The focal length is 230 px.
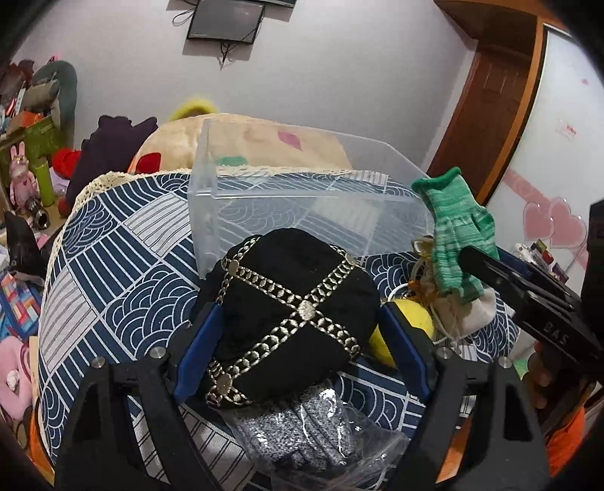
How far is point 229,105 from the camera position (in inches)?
47.83

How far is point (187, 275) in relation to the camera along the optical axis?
16.3cm

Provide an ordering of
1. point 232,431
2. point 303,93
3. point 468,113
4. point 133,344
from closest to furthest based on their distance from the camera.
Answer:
point 232,431, point 133,344, point 303,93, point 468,113

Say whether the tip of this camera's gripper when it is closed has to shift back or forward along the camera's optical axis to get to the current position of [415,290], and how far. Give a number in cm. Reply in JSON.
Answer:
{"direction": "forward", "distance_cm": 5.6}

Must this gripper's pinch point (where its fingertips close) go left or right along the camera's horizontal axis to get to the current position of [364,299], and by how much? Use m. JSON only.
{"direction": "right", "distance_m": 0.031}

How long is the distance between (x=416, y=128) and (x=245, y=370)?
228.2 cm

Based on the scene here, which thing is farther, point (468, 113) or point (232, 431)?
point (468, 113)

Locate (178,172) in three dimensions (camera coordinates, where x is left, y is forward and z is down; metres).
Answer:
(0.170, 0.274, -0.098)

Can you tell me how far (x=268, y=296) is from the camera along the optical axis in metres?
0.10

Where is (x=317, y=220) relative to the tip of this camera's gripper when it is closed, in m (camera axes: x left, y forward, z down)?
(-0.011, 0.033, -0.052)

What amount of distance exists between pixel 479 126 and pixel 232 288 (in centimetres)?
233.6

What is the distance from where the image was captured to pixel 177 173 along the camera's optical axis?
261mm

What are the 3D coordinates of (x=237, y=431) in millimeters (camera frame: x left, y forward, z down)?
(34, 88, 97)

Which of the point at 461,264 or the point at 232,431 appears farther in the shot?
the point at 461,264

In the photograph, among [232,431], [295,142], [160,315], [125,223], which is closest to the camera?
[232,431]

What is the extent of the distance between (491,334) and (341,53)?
5.528 ft

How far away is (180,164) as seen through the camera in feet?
1.59

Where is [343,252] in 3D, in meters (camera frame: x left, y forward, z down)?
(-0.023, 0.129, 0.004)

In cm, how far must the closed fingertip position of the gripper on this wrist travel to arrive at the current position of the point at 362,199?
8.4

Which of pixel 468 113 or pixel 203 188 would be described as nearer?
pixel 203 188

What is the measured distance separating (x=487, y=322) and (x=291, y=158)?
0.30 meters

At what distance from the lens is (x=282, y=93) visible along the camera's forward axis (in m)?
1.27

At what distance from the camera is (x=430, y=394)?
0.06 metres

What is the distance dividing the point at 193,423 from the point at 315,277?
0.11 meters

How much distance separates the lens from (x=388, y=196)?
6.67 inches

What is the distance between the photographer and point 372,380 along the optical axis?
134 mm

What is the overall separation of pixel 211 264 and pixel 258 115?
1.46 m
